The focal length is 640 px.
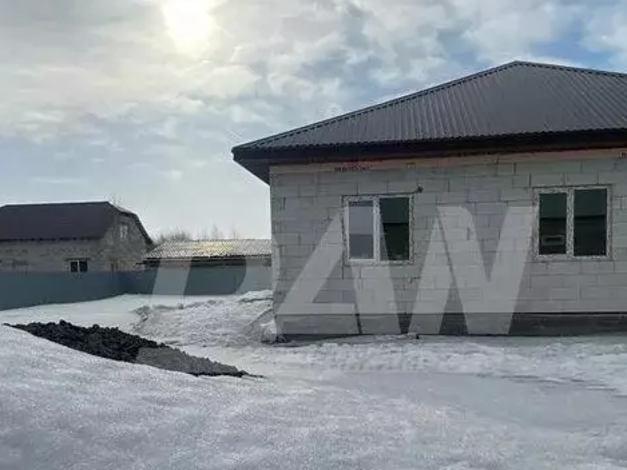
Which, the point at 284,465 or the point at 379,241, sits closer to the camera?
the point at 284,465

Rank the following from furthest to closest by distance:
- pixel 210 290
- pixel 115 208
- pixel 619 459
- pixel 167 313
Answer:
pixel 115 208
pixel 210 290
pixel 167 313
pixel 619 459

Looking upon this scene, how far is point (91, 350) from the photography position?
271 inches

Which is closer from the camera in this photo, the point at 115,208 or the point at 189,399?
the point at 189,399

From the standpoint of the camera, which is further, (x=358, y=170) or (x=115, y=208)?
(x=115, y=208)

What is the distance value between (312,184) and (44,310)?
14252 mm

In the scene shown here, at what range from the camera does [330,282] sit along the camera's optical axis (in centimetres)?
1068

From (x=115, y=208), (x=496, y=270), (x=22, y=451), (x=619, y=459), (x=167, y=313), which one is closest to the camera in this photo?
(x=22, y=451)

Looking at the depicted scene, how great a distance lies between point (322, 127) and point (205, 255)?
2594 cm

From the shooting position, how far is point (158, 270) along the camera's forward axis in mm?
30821

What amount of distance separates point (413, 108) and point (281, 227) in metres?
3.65

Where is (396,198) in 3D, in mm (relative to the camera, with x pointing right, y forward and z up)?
(1399, 10734, 579)

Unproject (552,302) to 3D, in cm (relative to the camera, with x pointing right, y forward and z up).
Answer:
(386, 1008, -111)

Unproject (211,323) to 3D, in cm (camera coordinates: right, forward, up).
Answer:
(-200, 1251, -180)

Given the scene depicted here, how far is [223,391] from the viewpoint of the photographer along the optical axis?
4.40 meters

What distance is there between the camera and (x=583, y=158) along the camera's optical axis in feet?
33.3

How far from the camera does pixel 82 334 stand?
8.05 metres

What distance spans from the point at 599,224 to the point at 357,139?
4.13 metres

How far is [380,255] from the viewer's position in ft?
35.0

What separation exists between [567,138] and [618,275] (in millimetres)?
2325

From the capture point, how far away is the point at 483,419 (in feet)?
14.9

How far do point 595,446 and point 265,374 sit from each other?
11.9 feet

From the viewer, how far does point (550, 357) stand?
26.1ft
